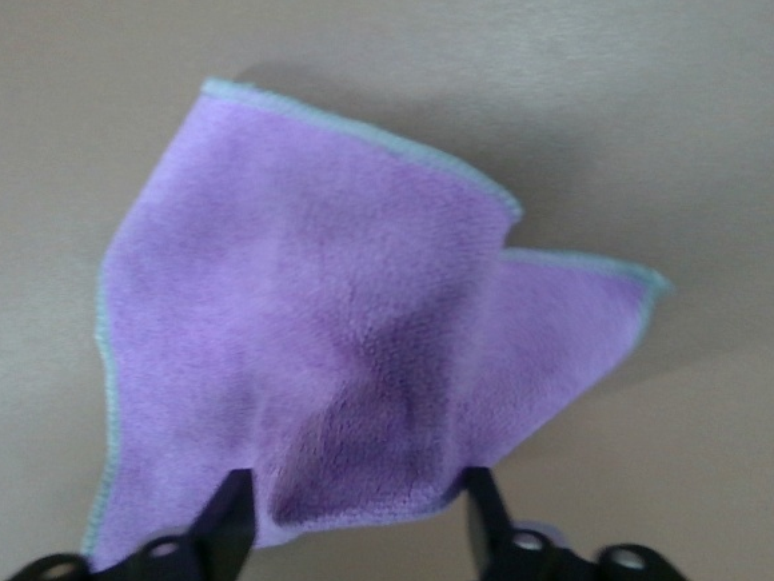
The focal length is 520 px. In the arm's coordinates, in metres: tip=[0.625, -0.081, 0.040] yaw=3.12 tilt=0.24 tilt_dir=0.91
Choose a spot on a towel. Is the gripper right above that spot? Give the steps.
Towel: at (339, 338)
Going straight down, the gripper lands at: (361, 486)
Gap right in the image ≈ -0.006 m
Gap up in the image ≈ 0.049 m
Image right, in the arm's axes = (cos(yaw), sin(yaw)) = (cos(3.12), sin(3.12)) = (-1.000, 0.022)
Image up, in the arm's axes = (-sin(yaw), cos(yaw)) = (-0.022, -1.000)
Move = gap right * image right + gap up * image up = -0.006 * (-1.000, 0.022) + 0.049 * (-0.022, -1.000) = (0.005, -0.049) m
Goal = tip + move = (0.625, -0.081) + (0.005, -0.049) = (0.630, -0.130) m
Distance to move = sqrt(0.005^2 + (-0.049)^2) = 0.049 m
Lined up (within 0.02 m)? 0.049 >= 0.02, so no
